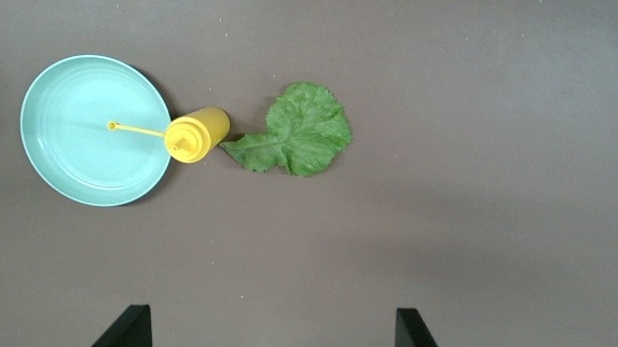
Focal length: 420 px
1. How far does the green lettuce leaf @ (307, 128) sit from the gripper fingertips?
40.1 cm
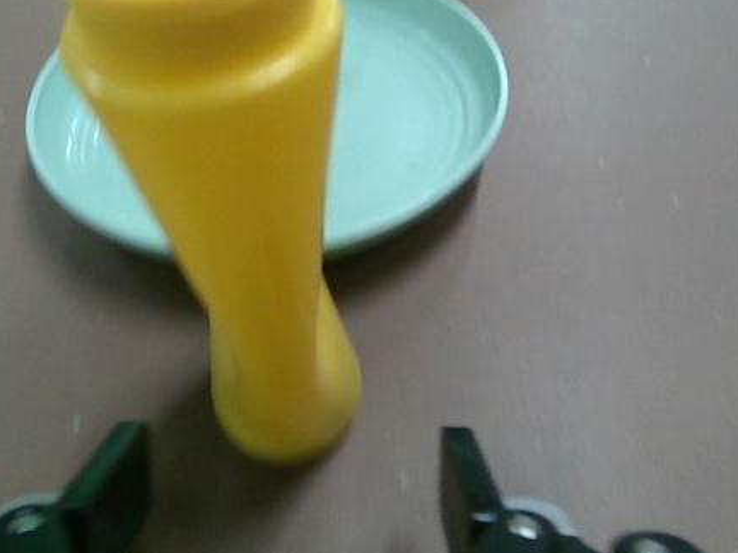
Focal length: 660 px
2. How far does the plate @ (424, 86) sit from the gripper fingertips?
18.5 cm
